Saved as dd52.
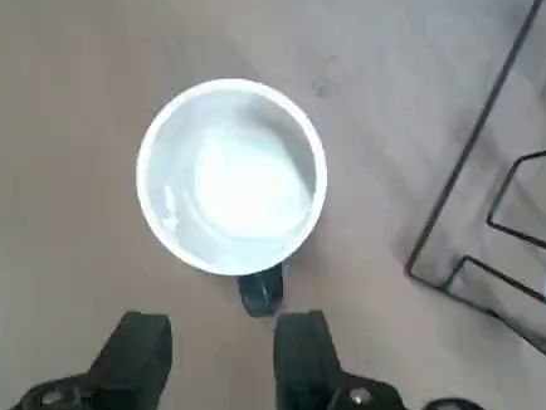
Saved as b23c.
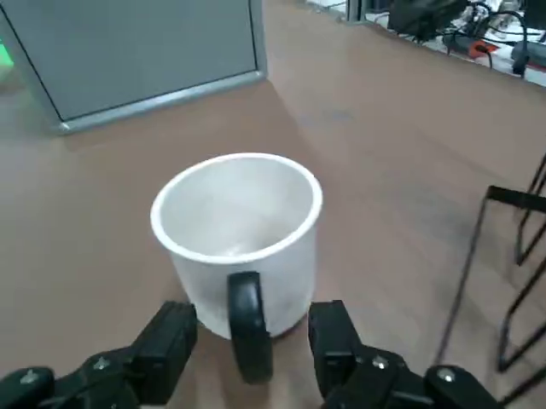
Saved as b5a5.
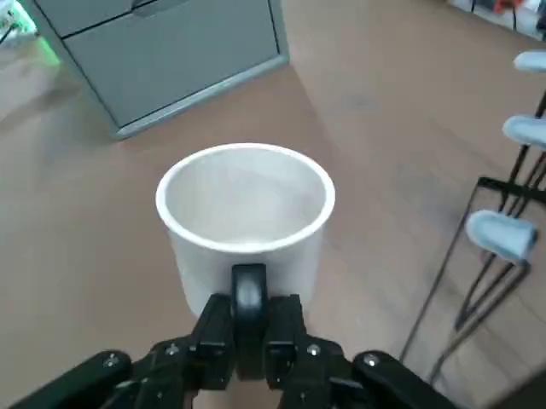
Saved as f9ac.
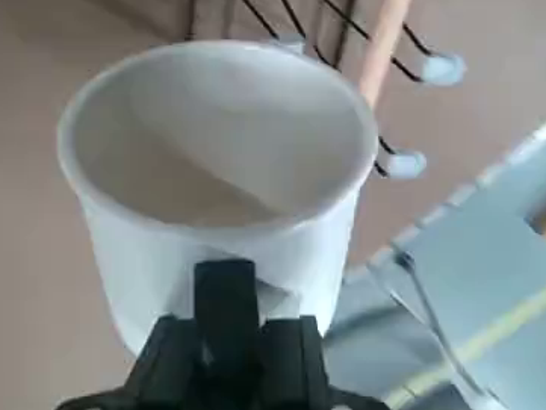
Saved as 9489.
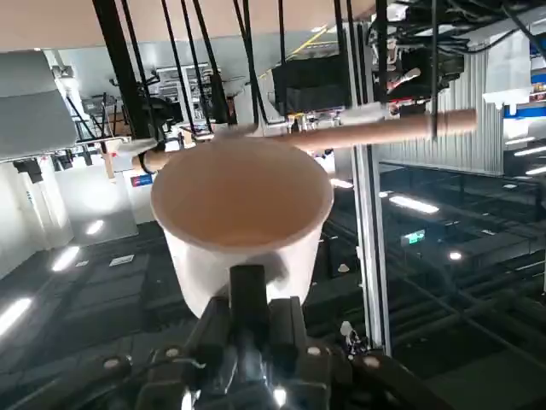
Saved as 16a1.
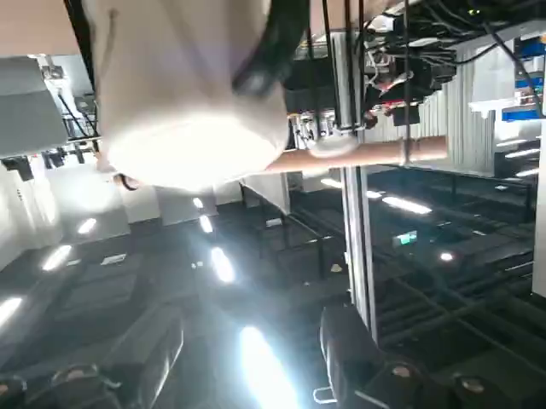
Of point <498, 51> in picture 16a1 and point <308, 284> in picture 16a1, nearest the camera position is point <498, 51> in picture 16a1.
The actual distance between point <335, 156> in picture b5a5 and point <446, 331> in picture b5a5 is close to 24.0 cm.
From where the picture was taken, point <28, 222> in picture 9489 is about 585.8 cm away.
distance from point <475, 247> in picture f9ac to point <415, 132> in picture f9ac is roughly 166.6 cm
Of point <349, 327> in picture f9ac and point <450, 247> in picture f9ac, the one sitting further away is point <450, 247> in picture f9ac.
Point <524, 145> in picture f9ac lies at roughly 63.7 cm from the camera.
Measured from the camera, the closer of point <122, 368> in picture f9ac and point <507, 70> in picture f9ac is point <507, 70> in picture f9ac.
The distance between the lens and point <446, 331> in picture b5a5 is 26.7 cm.
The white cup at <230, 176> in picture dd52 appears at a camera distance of 26.9 cm.
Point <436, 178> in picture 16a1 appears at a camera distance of 665.7 cm.
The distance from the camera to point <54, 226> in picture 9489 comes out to 627.2 cm.
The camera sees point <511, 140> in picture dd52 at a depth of 30.1 cm.
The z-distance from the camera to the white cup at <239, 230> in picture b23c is 22.5 cm.
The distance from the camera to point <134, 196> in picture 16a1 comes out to 705.7 cm.
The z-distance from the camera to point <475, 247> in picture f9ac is 212.3 cm.
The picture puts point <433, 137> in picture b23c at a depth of 38.5 cm.
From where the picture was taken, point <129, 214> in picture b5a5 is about 43.2 cm away.
